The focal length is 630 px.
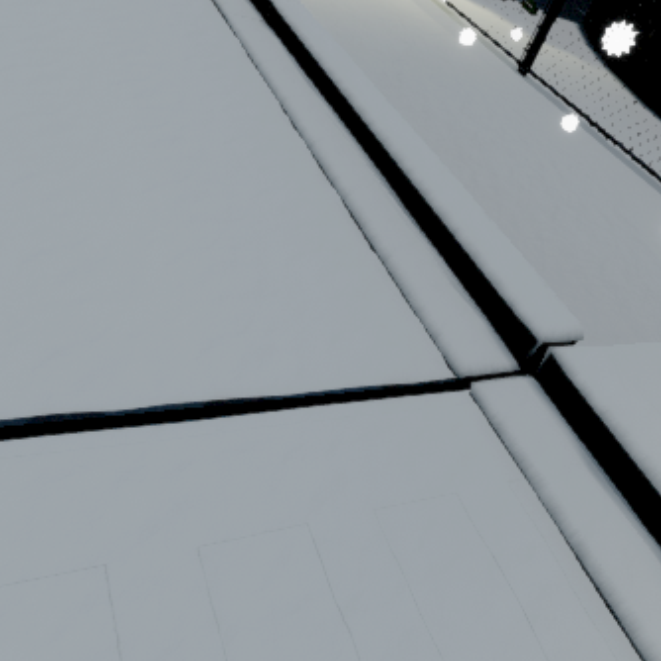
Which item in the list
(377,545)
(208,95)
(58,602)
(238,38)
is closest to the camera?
(58,602)

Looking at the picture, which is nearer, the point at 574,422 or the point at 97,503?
the point at 97,503

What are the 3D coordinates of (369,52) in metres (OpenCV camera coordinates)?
(0.43, -2.99, 6.89)

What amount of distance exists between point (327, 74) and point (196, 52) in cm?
111

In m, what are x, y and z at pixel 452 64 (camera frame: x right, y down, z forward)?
(1.35, -2.92, 7.01)

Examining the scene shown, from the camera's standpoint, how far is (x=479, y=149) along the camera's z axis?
5793 millimetres

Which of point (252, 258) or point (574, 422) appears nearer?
point (574, 422)

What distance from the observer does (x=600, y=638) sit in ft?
7.73

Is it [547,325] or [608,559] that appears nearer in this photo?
[608,559]

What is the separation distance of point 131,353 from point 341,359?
0.97 m

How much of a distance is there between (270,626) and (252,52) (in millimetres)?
4810

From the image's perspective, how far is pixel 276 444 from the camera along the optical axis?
2560mm

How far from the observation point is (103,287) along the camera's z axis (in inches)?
115

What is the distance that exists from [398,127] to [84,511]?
3.50 meters

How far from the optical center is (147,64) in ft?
15.7

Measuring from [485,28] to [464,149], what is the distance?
157 inches

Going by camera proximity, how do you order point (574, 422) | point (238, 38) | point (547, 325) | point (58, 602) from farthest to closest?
1. point (238, 38)
2. point (547, 325)
3. point (574, 422)
4. point (58, 602)

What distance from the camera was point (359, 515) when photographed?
95.5 inches

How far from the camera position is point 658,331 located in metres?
4.28

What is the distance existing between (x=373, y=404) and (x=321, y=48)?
3731 millimetres

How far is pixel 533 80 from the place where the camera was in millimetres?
7584

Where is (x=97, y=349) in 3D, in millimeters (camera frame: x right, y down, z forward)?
(-959, 80, 2640)

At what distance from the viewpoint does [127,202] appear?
11.3 ft
